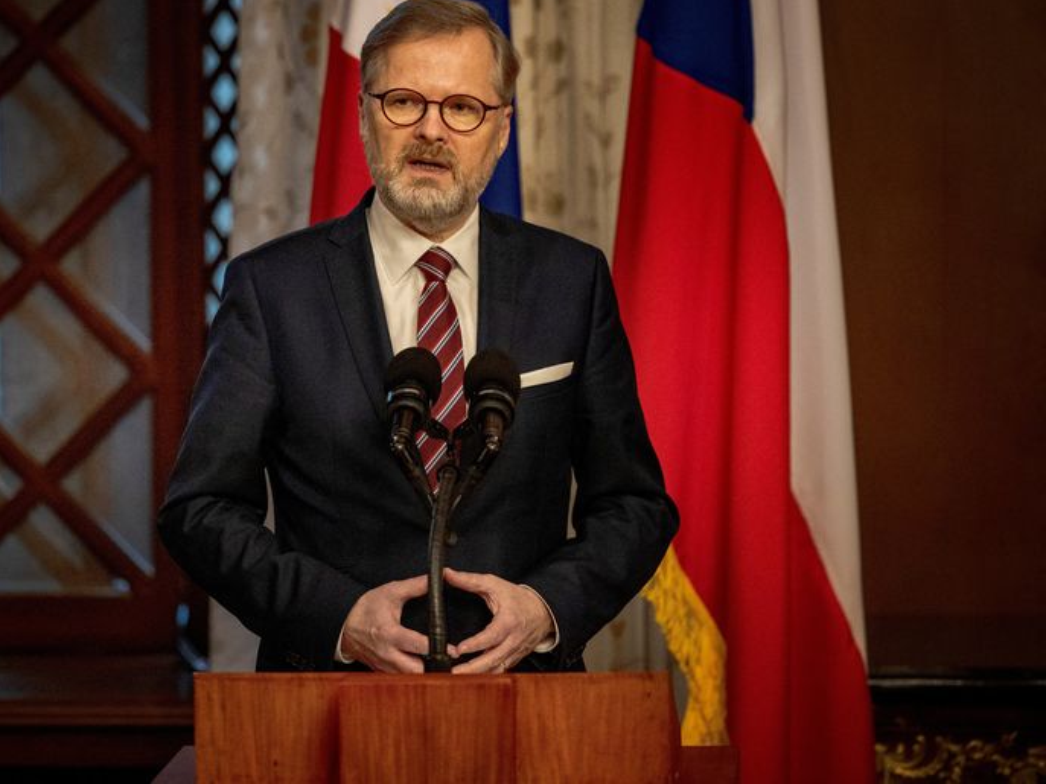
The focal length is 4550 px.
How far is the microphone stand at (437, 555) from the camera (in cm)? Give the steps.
Edge pixels: (444, 467), (437, 672)
True span across the view: about 17.5 cm
Apparent span = sqrt((444 - 437)^2 + (672 - 467)^2) = 205 px
Depth = focal length * true span / apparent span = 4550 * 17.5 / 205 = 388.4 cm
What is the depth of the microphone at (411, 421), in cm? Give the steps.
Edge pixels: (420, 347), (420, 496)
True span across the view: about 12.8 cm
Apparent span = 496 - 347 = 149 px
Depth = focal length * true span / apparent span = 4550 * 12.8 / 149 = 390.9 cm
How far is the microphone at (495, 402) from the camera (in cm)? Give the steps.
Edge pixels: (491, 350), (491, 455)
True span across the view: about 9.1 cm
Apparent span = 455 - 350 = 105 px
Depth = focal length * true span / apparent span = 4550 * 9.1 / 105 = 394.3 cm
